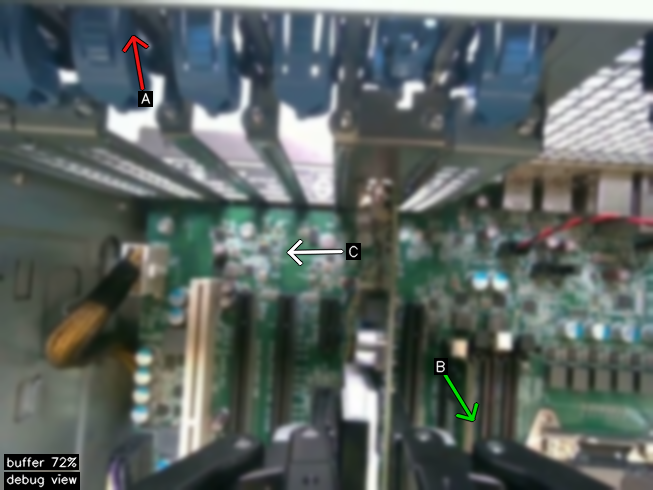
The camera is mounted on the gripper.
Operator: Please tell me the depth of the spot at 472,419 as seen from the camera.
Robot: 19.3 cm
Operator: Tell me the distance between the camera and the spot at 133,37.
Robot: 8.2 cm
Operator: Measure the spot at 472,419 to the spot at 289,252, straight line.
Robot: 12.1 cm
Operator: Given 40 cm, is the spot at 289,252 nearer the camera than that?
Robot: yes
